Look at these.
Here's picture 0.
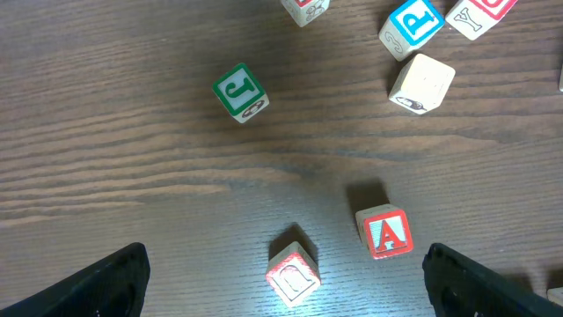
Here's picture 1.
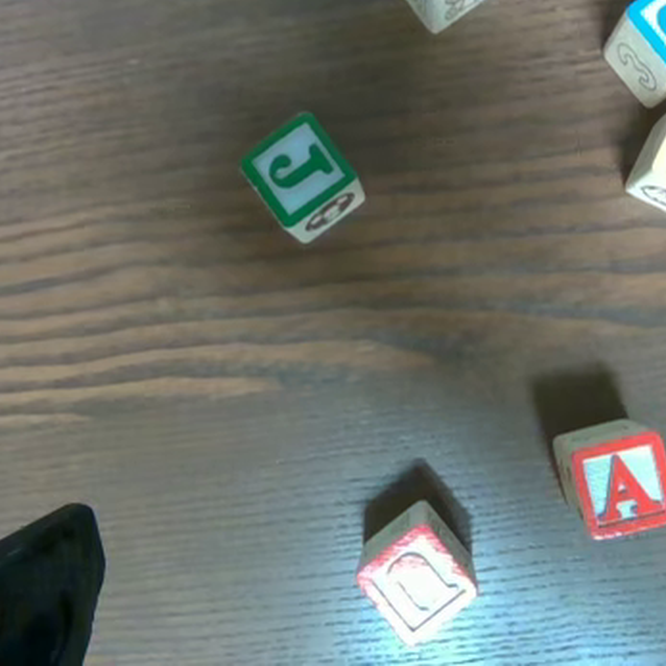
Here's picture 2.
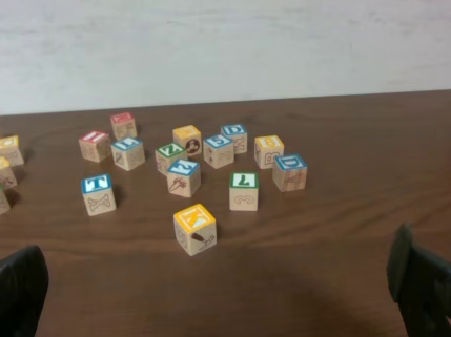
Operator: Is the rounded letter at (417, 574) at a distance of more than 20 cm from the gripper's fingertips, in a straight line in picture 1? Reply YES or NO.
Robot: NO
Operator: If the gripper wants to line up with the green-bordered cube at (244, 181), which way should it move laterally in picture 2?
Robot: right
